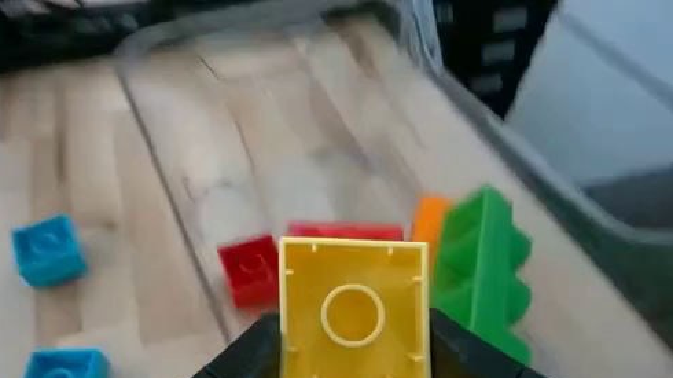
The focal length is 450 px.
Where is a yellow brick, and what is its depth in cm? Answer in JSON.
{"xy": [356, 319], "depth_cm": 9.4}
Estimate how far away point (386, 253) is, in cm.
9.5
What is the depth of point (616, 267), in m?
0.271
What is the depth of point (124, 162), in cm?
32.1
